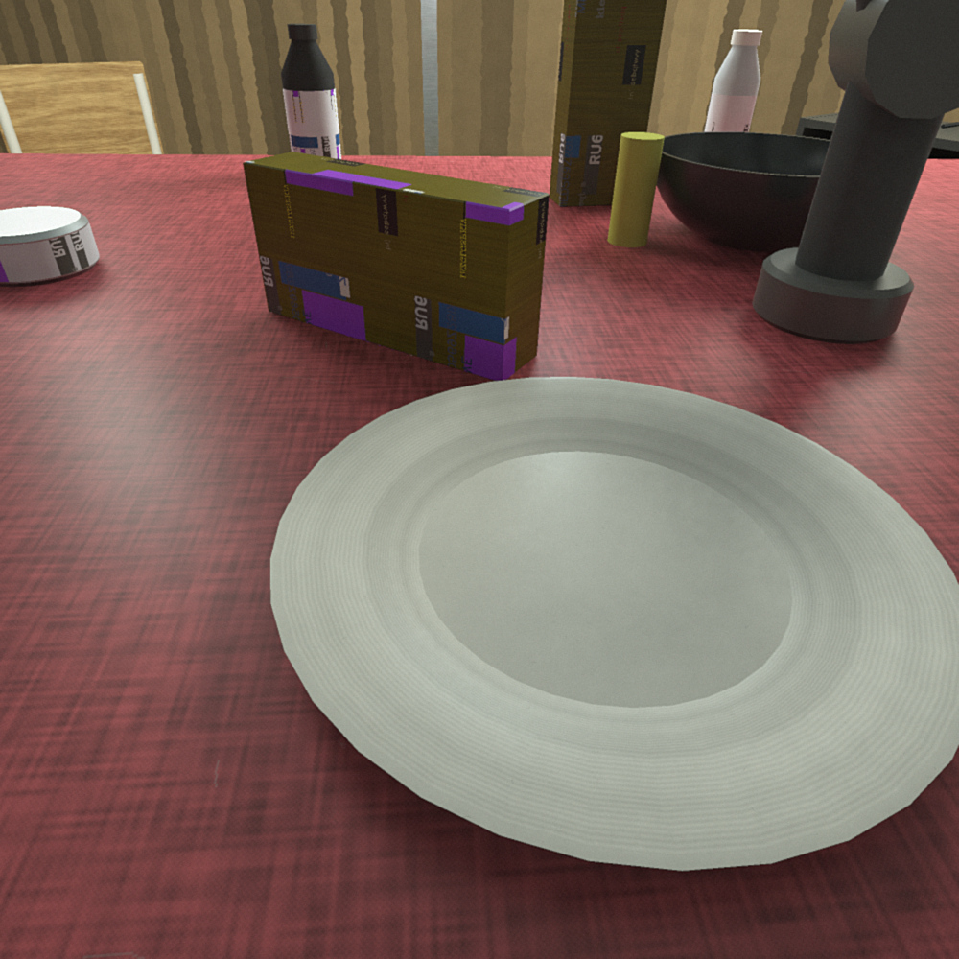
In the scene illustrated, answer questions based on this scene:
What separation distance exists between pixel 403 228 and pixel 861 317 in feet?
0.92

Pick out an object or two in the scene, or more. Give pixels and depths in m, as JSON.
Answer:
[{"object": "cylinder", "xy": [635, 188], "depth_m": 0.546}, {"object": "box", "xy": [403, 258], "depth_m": 0.361}]

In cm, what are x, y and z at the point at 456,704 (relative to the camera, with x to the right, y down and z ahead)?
(-0.6, 6.4, 18.9)

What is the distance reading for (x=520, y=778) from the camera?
169 millimetres

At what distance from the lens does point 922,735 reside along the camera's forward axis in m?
0.18

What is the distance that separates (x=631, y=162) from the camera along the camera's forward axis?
1.759ft

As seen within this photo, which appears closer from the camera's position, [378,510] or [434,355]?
[378,510]

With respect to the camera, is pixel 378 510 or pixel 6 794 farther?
pixel 378 510

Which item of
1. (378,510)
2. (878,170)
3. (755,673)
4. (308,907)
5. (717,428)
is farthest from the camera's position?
(878,170)

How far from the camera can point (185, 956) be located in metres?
0.15

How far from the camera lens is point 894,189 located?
38.0cm

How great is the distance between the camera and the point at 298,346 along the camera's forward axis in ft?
1.32

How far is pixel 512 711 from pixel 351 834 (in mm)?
53

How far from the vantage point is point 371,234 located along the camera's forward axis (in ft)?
1.20

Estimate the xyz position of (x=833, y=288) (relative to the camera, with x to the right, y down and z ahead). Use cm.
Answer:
(21.4, -11.5, 40.2)

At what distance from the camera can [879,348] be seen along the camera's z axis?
1.363 ft

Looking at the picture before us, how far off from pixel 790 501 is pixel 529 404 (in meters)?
0.12

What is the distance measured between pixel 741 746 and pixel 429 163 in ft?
2.69
